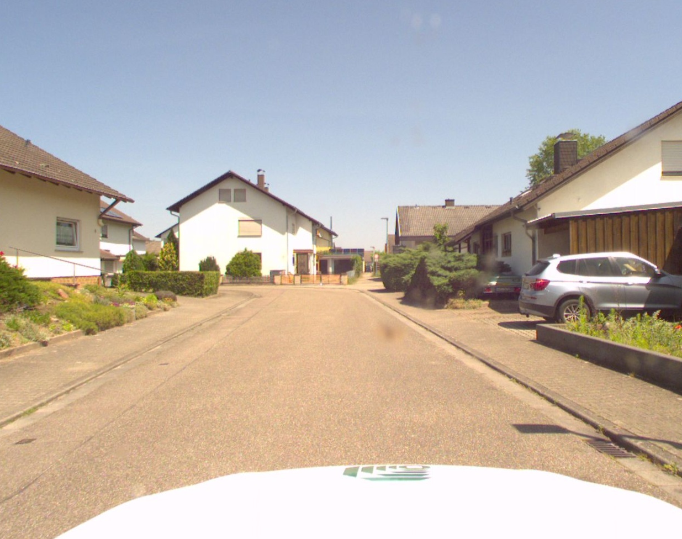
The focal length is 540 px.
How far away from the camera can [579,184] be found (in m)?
17.8

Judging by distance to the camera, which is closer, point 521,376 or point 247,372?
point 521,376

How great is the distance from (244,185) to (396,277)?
2172 centimetres

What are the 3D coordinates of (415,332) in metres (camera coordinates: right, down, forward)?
(1.78, 1.45, 12.37)

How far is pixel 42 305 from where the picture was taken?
13.2 m

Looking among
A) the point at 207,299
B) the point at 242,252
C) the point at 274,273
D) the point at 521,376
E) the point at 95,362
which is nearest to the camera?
the point at 521,376

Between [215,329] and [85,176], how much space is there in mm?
11377

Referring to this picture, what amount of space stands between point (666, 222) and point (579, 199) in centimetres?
368

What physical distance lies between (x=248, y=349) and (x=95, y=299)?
27.3 feet

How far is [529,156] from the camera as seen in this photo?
72.1 meters

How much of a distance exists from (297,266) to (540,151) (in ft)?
130

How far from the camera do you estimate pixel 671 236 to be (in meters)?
14.4

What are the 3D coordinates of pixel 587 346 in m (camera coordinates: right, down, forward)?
(3.97, 1.22, 8.33)

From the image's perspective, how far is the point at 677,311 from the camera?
11.3 metres

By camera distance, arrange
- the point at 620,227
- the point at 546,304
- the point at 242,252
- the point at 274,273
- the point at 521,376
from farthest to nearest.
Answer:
the point at 242,252
the point at 274,273
the point at 620,227
the point at 546,304
the point at 521,376

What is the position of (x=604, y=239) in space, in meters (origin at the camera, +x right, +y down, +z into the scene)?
(7.47, -0.82, 14.56)

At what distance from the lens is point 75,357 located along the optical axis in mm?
9778

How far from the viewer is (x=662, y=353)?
21.4ft

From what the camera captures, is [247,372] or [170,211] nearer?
[247,372]

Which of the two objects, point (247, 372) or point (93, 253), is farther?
point (93, 253)

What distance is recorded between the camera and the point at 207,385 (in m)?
7.23

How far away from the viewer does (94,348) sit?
35.6 feet

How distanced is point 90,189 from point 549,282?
15.4 metres
